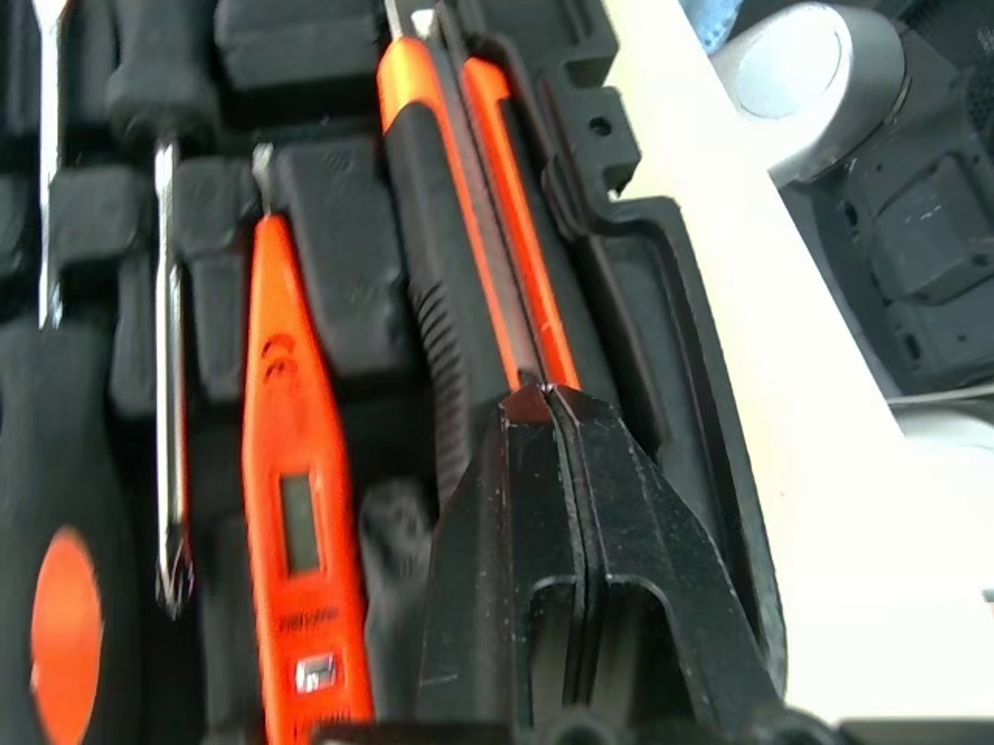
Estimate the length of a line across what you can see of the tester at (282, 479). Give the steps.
True size ~ 1.7 cm
Edge pixels: (243, 483), (348, 473)
Size in the image = sqrt((348 - 243)**2 + (483 - 473)**2) = 105 px
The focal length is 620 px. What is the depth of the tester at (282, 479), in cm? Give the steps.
Depth = focal length * true size / size in the image = 620 * 1.7 / 105 = 10.0 cm
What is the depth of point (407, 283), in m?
0.116
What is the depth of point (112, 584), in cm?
9.7
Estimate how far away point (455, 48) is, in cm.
13.8
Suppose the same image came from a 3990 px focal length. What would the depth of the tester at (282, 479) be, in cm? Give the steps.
Depth = focal length * true size / size in the image = 3990 * 1.7 / 105 = 64.6 cm
